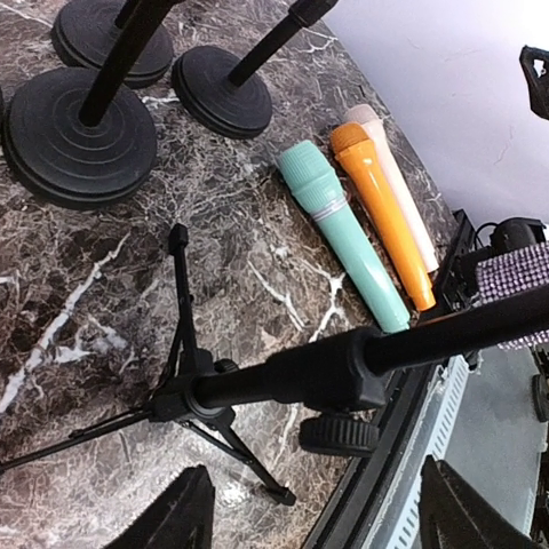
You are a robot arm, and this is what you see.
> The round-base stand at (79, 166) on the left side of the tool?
yep
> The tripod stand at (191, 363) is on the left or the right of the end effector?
left
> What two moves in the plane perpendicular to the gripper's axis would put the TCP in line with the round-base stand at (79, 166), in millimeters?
140 mm left and 65 mm up
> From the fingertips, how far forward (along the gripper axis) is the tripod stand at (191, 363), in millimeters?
77 mm
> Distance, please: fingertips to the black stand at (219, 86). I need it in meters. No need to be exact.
0.32 m
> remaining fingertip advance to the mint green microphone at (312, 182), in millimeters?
279 mm
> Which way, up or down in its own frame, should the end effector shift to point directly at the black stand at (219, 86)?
up
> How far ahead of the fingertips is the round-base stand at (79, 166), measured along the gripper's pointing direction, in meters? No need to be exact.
0.15 m
